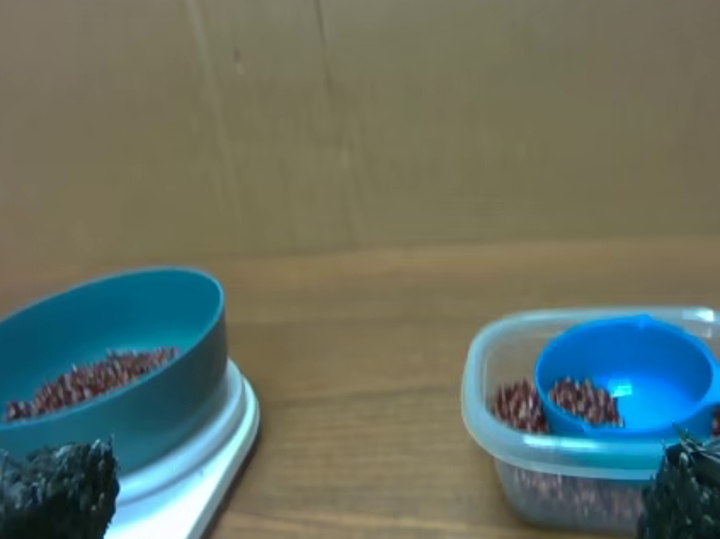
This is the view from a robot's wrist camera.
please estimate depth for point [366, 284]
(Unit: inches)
The camera sees point [366, 284] at a depth of 22.6in.
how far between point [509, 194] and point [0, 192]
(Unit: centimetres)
Point [0, 192] lies at a distance from point [509, 194] of about 64.8cm.
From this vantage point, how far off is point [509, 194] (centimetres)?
The depth of point [509, 194] is 59.5cm.
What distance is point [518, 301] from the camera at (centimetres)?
Point [518, 301] is at a depth of 49.3cm.
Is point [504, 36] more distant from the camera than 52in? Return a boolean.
False
